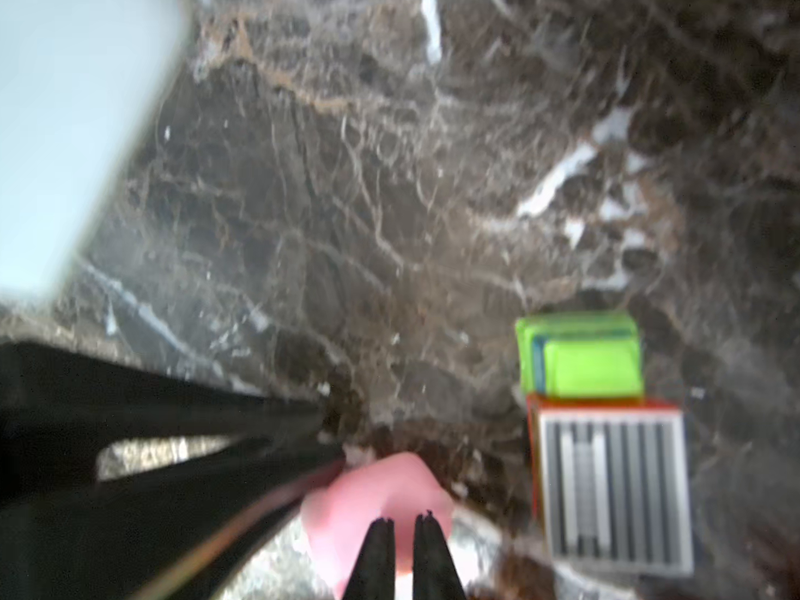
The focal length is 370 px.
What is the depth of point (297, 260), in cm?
13.2
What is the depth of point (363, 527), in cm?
9.5
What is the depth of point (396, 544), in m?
0.090
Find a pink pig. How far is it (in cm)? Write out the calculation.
Position in the image: (394, 488)
Endpoints: (310, 549), (448, 494)
Apparent size = √((448 - 310)² + (549 - 494)²) = 149 px
Real size ≈ 4.0 cm
Distance = focal length · real size / apparent size = 370 · 4.0 / 149 = 9.9 cm
